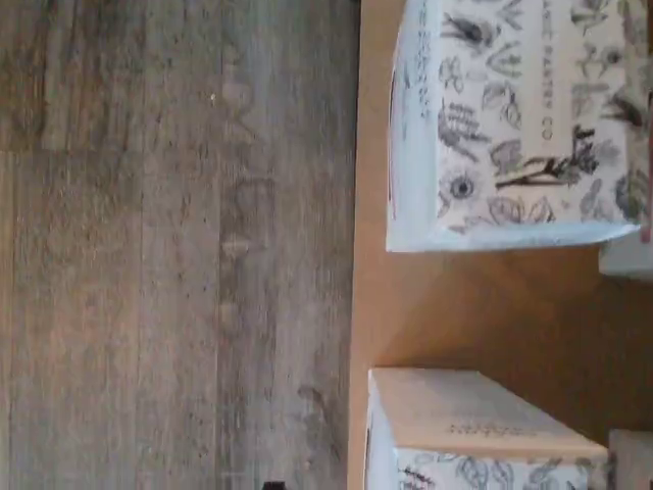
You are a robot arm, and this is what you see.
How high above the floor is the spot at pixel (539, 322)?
7.5 cm

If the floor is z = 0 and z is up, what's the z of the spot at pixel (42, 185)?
0.0 cm

